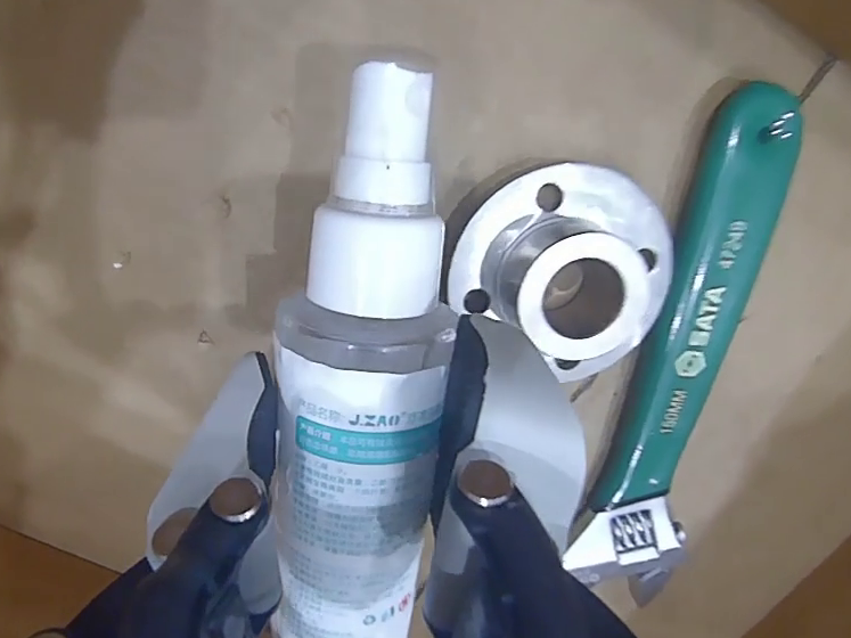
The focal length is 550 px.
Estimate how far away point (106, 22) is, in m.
0.12
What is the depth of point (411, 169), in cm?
9.4
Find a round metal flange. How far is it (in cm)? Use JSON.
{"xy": [565, 251], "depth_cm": 11.9}
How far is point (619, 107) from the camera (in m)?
0.13
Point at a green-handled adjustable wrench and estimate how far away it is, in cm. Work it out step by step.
Location: (627, 531)
Edge pixels: (617, 574), (781, 88)
Size in the image = √((781 - 617)² + (574 - 88)²) = 513 px
Actual size ≈ 13.3 cm
Depth = focal length × actual size / size in the image = 550 × 13.3 / 513 = 14.3 cm
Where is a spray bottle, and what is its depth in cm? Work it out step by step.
Location: (363, 343)
Edge pixels: (276, 357), (444, 382)
Size in the image = √((444 - 276)² + (382 - 357)²) = 170 px
Actual size ≈ 3.3 cm
Depth = focal length × actual size / size in the image = 550 × 3.3 / 170 = 10.7 cm
